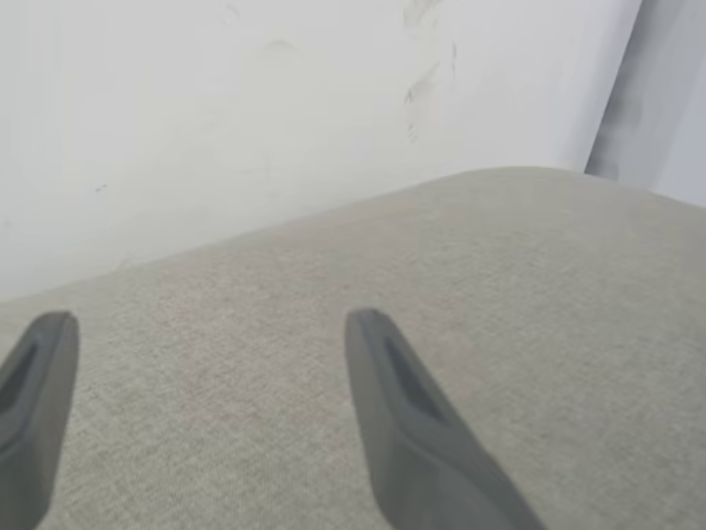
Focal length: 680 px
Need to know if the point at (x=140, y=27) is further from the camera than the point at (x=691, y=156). no
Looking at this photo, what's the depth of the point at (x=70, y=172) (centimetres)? 42.6 cm
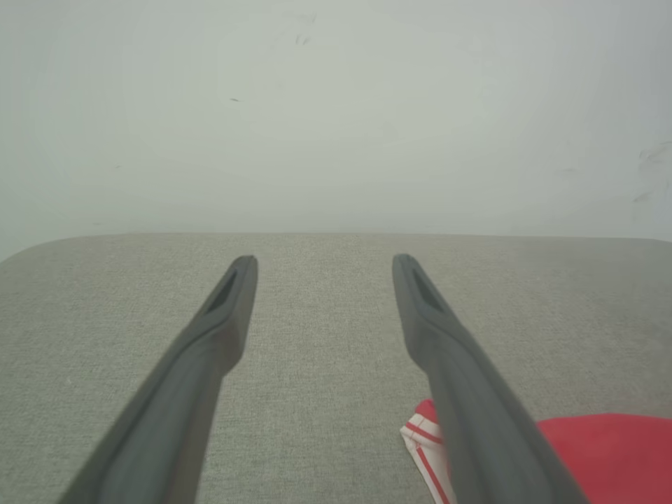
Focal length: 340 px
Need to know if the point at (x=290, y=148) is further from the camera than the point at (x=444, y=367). yes
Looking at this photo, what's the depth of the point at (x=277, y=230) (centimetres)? 67.1 cm
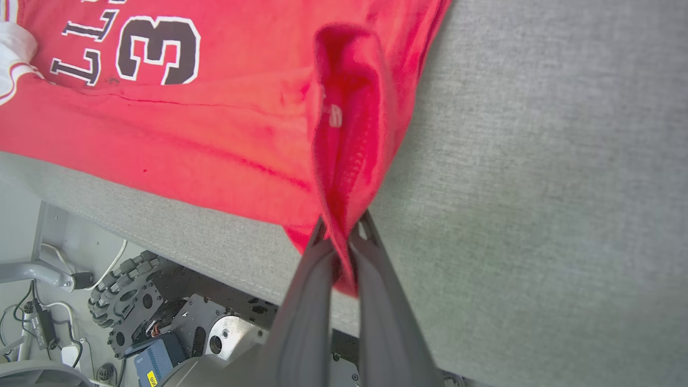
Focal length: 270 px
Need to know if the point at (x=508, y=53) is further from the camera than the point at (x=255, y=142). no
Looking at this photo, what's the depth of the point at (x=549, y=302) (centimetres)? 10.6 cm
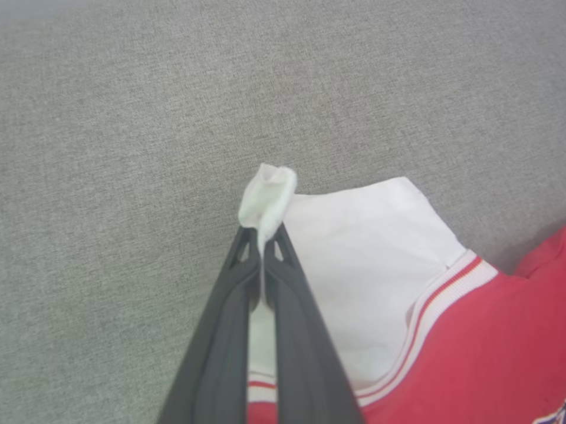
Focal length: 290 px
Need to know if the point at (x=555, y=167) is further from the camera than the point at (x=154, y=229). yes
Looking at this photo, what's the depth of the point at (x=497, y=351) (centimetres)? 16.2 cm
